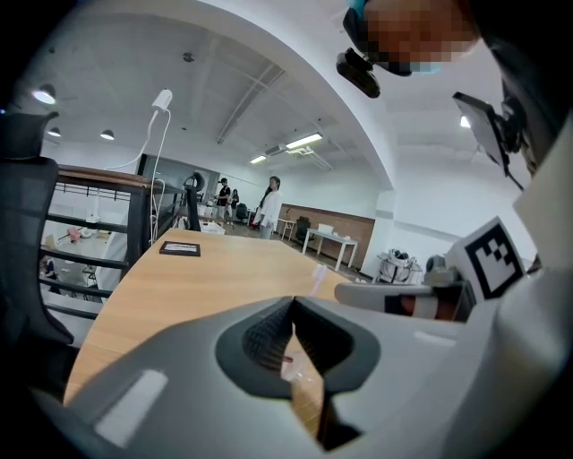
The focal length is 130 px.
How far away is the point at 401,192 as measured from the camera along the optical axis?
2.394 m

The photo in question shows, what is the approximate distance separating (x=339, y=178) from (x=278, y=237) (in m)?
2.736

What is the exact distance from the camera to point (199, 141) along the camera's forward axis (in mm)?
3649

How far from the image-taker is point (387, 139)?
170.7cm

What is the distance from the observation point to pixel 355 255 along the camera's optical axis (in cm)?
324.1

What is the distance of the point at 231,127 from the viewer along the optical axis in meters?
3.212

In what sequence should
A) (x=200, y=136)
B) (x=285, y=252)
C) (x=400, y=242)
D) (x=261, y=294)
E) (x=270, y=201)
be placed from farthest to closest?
(x=200, y=136) > (x=400, y=242) > (x=270, y=201) > (x=285, y=252) > (x=261, y=294)

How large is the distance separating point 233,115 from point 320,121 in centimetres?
217.4

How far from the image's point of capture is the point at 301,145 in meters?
3.044

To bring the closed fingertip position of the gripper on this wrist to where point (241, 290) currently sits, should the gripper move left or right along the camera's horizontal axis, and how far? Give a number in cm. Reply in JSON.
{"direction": "left", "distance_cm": 14.3}

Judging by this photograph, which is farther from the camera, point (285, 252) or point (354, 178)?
point (354, 178)

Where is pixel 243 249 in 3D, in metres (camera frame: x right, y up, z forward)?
(-0.242, -0.104, 0.679)

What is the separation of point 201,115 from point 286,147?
2.720 metres

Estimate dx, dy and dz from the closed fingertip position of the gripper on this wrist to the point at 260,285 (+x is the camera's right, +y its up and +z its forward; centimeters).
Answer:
(-9.7, -12.0, 28.8)

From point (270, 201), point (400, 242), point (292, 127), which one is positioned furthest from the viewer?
point (292, 127)

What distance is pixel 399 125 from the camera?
5.862 ft

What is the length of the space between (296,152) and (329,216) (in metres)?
2.055

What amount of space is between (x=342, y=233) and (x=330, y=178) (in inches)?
66.00

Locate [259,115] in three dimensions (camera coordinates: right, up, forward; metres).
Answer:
(-0.749, 2.813, 2.712)

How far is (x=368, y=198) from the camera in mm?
3104

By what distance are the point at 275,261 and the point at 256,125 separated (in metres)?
4.010

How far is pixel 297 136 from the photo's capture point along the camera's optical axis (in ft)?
10.799

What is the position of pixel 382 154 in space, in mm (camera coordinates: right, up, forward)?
(1383, 1119, 1640)

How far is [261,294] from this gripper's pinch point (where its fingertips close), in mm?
288

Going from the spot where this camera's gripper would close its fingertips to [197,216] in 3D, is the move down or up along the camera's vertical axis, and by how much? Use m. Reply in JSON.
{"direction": "up", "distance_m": 0.164}

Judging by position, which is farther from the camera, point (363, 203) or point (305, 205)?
point (305, 205)

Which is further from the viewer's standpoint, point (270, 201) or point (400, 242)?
point (400, 242)
